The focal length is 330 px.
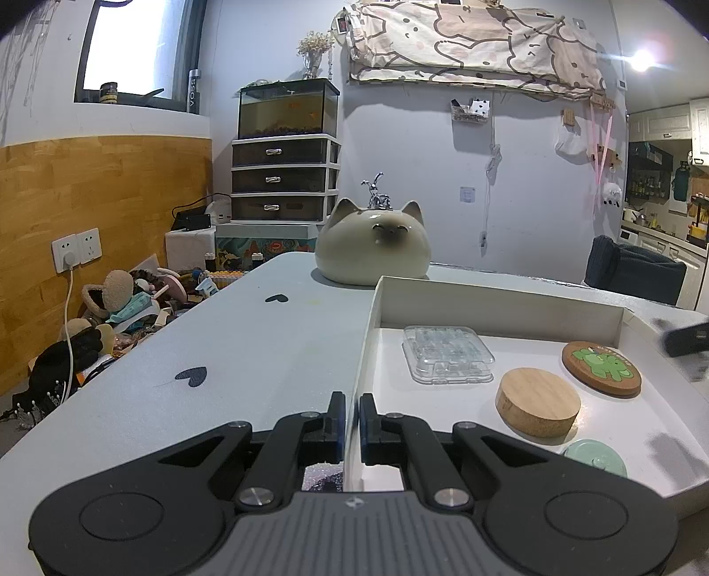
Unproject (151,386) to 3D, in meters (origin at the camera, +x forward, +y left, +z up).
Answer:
(0.232, 0.166, -0.052)

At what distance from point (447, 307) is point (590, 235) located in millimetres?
1103

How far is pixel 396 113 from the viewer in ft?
3.287

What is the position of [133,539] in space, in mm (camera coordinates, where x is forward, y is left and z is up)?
(37, 36, -36)

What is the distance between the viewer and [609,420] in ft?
0.661

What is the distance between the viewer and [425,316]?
0.346 meters

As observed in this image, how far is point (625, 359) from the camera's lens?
10.83 inches

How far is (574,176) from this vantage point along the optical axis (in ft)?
3.079

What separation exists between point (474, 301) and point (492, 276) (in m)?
0.259

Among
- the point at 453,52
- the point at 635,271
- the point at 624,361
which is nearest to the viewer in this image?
the point at 624,361

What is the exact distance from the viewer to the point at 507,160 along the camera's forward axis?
38.84 inches

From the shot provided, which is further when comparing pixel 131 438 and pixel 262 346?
pixel 262 346

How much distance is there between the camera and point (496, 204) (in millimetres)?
1063

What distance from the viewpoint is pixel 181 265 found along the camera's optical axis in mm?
1021

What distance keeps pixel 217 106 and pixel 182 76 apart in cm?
23.0

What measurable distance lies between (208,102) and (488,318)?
1.407m

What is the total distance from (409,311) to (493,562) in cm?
31.6

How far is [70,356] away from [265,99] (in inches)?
37.34

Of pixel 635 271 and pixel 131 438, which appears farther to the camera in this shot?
pixel 635 271

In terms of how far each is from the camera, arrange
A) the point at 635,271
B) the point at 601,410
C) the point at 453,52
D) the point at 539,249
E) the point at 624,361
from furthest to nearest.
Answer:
the point at 539,249 > the point at 453,52 > the point at 635,271 > the point at 624,361 > the point at 601,410

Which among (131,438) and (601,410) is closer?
(131,438)

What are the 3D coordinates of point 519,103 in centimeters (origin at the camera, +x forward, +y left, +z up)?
(87.8, -59.1, 78.6)

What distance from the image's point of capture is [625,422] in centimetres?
19.7
